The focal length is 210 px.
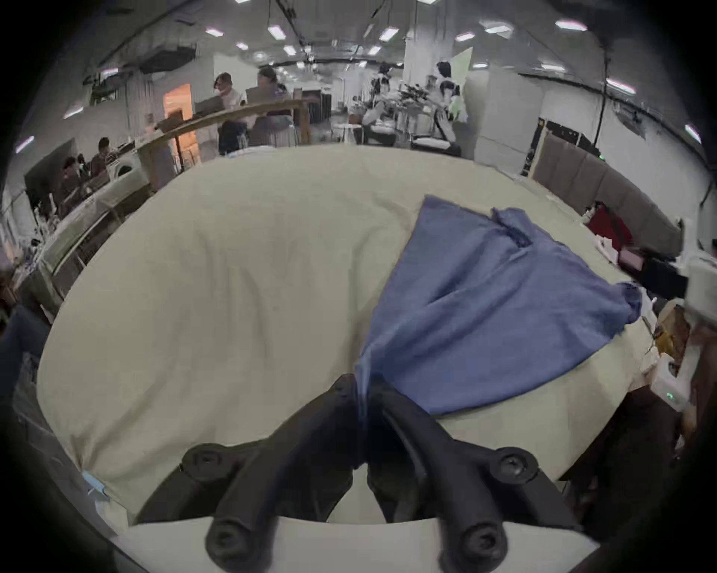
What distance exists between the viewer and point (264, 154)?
0.731m

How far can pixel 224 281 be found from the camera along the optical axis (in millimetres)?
235

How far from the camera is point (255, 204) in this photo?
38.1cm

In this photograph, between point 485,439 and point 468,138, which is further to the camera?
point 468,138

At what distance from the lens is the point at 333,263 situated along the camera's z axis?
0.268 m

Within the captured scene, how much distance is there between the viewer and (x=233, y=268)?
253mm

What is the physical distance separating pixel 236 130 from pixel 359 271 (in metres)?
2.573

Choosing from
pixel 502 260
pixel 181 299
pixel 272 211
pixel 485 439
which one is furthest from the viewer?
pixel 272 211

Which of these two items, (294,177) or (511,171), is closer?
(294,177)

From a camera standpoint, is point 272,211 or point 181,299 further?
point 272,211

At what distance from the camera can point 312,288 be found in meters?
0.236

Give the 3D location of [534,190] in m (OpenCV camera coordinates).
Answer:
(0.857, -0.476, 0.737)

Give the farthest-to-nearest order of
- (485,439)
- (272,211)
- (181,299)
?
(272,211) → (181,299) → (485,439)

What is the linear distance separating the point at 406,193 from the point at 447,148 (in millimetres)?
2744

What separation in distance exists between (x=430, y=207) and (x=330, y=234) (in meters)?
0.220

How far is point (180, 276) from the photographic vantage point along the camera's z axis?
0.236 m

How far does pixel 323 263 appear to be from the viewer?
266 millimetres

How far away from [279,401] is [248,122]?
273.7cm

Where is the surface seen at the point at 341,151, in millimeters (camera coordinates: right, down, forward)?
(-71, -538, 734)

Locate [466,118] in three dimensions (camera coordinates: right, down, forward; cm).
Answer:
(171.1, -269.6, 239.2)

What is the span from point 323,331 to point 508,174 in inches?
47.49

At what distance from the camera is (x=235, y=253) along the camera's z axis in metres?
0.274

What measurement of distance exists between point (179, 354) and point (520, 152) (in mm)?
4070
